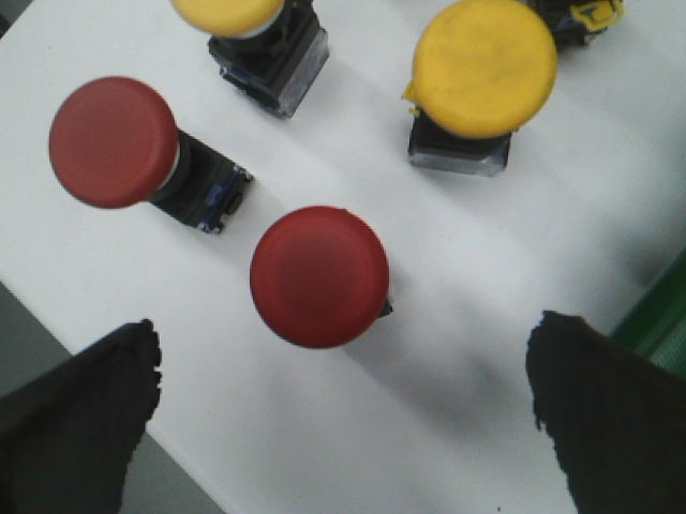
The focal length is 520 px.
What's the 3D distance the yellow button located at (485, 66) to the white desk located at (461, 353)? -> 112 millimeters
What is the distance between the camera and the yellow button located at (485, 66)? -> 140 millimeters
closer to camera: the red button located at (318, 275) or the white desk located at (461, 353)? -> The red button
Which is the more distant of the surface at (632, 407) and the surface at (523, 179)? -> The surface at (523, 179)
